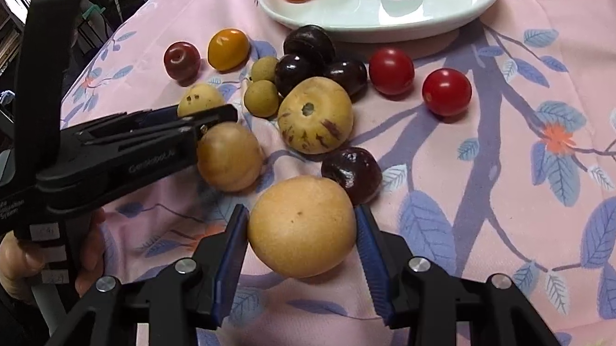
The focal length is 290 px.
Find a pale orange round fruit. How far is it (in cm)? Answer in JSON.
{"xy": [302, 226], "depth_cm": 10.3}
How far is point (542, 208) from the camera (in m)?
0.111
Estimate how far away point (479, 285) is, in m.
0.066
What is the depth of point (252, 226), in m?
0.110
